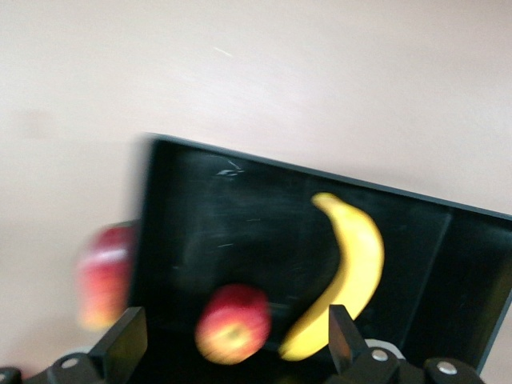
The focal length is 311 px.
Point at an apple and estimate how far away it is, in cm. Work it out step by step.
Position in the image: (233, 326)
Edges: (201, 314), (268, 336)
Apparent size = sqrt((268 - 201)^2 + (336 - 314)^2) = 71 px
Actual size: about 7.2 cm
Distance = focal length * actual size / apparent size = 311 * 7.2 / 71 = 31.5 cm
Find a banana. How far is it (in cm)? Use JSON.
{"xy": [345, 272], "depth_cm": 33.6}
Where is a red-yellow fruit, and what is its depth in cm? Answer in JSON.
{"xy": [103, 275], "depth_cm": 31.1}
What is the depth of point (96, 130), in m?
0.33
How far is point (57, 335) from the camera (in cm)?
38.8
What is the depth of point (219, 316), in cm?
30.9
